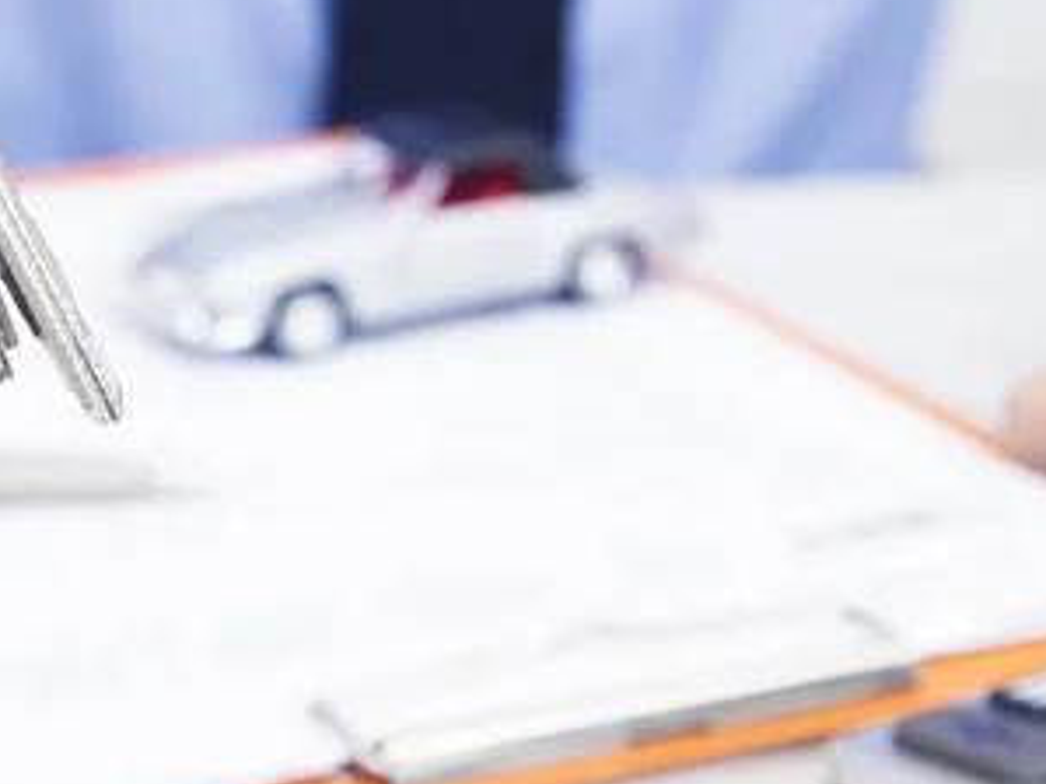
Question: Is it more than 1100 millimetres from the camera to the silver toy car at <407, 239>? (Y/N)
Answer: N.

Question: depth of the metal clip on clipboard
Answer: About 488 millimetres.

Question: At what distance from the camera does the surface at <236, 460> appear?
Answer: About 570 millimetres.

